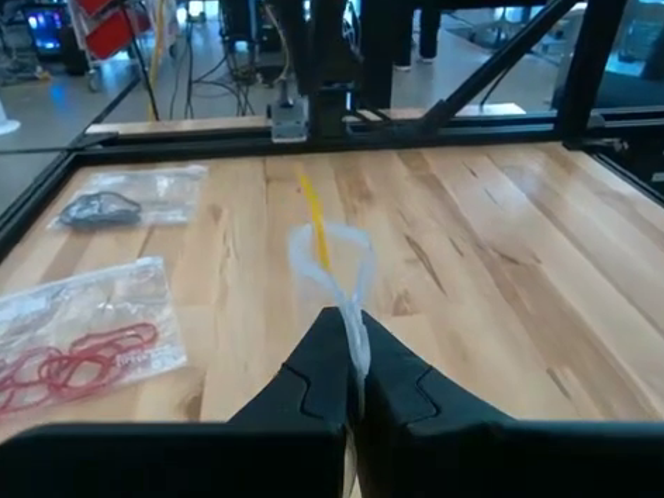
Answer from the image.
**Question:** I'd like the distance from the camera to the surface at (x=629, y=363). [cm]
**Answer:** around 34.6 cm

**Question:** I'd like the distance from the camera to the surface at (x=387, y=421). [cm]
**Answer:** around 6.8 cm

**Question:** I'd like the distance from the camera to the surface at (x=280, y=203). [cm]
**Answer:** around 55.2 cm

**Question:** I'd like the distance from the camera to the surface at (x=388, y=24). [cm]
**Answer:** around 94.9 cm

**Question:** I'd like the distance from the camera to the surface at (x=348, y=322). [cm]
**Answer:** around 9.5 cm

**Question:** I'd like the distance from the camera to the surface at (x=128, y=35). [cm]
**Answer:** around 343.3 cm

